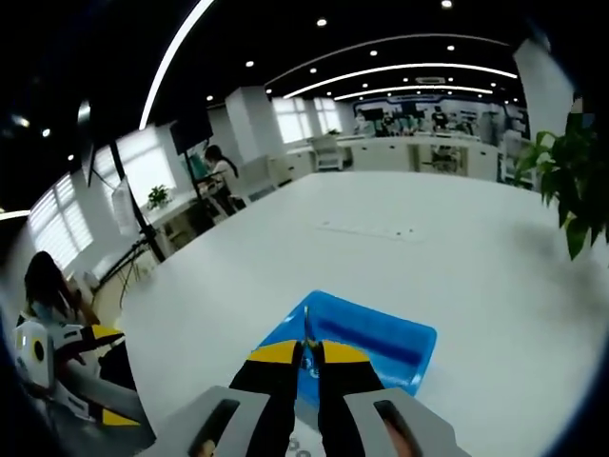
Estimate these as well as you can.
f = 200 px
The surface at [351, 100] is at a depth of 5.40 metres.
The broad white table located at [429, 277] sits 0.29 metres from the camera.
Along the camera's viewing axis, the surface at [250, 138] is 3.57 metres out.
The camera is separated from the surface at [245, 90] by 3.06 metres.
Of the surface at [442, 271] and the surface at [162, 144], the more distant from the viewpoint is the surface at [162, 144].
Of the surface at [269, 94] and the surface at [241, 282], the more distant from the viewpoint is the surface at [269, 94].
